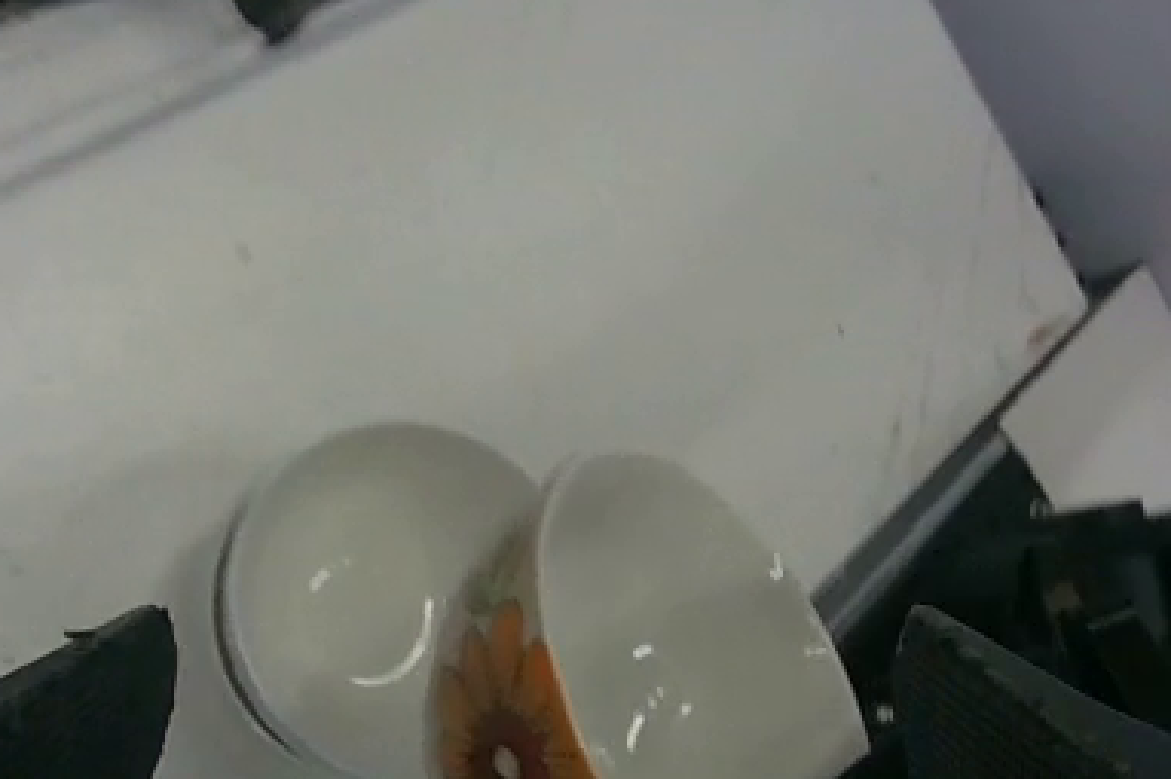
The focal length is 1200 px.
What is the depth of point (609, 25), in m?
0.57
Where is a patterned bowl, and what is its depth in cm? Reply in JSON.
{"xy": [643, 691], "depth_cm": 29.8}
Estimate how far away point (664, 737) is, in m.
0.30
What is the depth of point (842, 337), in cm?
62.1
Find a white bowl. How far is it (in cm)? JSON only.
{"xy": [353, 542], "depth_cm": 42.9}
